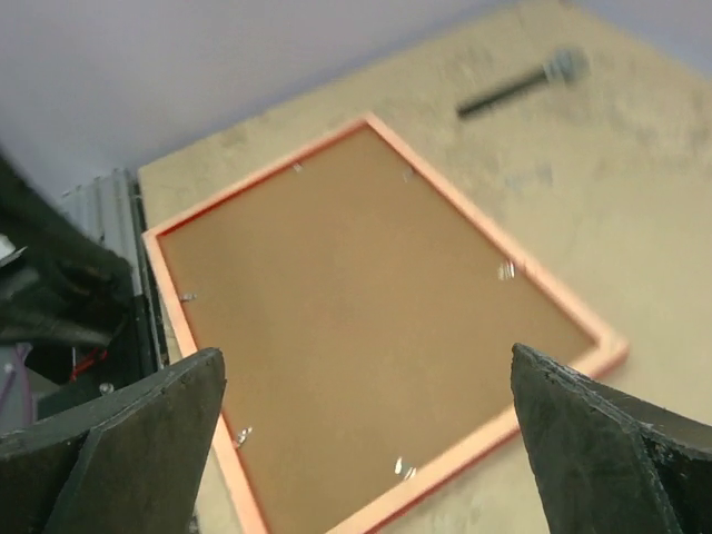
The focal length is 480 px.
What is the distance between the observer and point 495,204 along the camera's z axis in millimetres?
528

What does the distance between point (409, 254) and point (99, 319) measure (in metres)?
0.334

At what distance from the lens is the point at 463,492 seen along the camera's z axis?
14.34 inches

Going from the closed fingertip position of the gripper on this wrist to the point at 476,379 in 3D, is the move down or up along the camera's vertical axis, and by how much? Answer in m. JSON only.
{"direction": "down", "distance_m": 0.070}

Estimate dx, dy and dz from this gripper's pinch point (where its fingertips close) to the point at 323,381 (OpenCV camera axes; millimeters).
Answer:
(-33, 78, 301)

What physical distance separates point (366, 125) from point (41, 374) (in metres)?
0.488

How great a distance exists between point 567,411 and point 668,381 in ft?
1.140

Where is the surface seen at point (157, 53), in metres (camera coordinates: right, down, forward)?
(-0.262, -0.282, 0.647)

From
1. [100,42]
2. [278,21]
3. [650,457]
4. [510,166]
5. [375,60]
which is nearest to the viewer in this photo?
[650,457]

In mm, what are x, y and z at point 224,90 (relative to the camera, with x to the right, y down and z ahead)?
(-192, -257, 713)

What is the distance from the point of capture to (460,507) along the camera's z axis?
14.11 inches

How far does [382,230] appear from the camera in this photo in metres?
0.542

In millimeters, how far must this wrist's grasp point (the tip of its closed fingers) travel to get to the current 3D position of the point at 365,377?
302

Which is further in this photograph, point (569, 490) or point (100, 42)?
point (100, 42)

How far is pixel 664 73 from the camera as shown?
58.9 centimetres

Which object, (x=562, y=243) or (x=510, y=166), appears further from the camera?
(x=510, y=166)

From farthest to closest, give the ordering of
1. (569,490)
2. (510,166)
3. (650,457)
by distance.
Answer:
(510,166), (569,490), (650,457)

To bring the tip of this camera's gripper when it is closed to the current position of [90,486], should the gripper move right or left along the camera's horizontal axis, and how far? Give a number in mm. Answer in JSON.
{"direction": "left", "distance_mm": 46}

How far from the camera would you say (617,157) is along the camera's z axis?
1.727ft

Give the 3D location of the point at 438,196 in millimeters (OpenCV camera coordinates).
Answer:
(95, -81, 553)

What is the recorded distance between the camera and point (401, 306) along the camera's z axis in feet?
1.566

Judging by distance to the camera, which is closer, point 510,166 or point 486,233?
point 486,233

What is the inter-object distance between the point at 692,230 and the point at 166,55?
658mm

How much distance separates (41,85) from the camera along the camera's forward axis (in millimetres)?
622

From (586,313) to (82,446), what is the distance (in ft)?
1.404

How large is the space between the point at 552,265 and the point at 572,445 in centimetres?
39.5

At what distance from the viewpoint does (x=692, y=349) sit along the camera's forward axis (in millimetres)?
385
